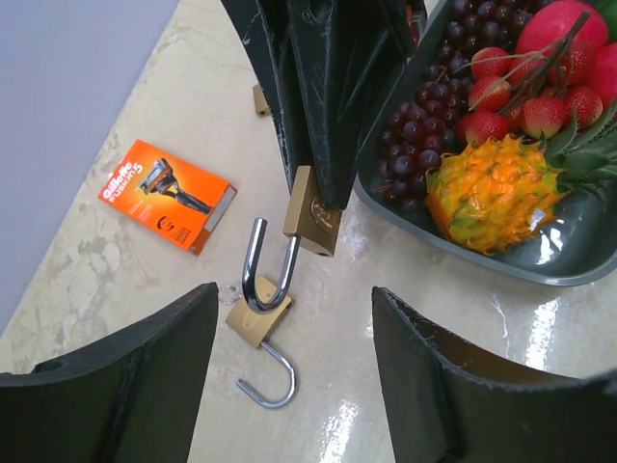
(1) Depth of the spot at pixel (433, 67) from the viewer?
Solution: Roughly 432 millimetres.
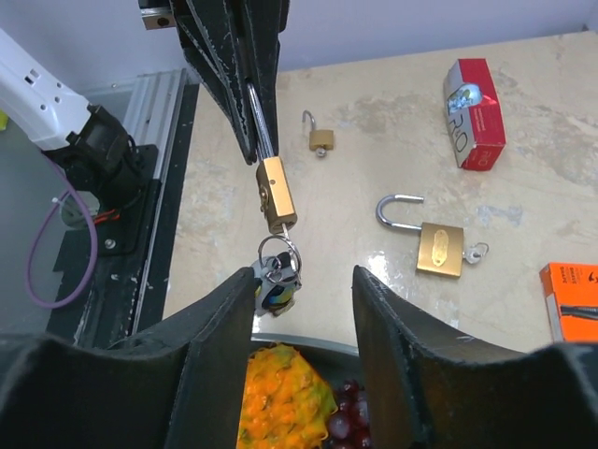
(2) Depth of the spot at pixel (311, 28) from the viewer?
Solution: Roughly 632 millimetres.
